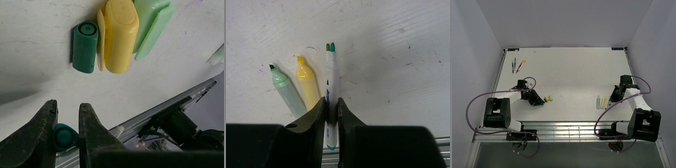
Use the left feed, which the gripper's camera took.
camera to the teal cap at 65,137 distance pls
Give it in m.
approximately 0.128m
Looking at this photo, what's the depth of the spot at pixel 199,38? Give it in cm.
approximately 32.8cm
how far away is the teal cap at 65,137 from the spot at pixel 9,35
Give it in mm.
approximately 55mm
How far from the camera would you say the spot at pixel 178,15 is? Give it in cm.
approximately 21.8cm
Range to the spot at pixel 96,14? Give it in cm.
approximately 13.5cm
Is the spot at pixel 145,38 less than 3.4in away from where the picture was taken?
no
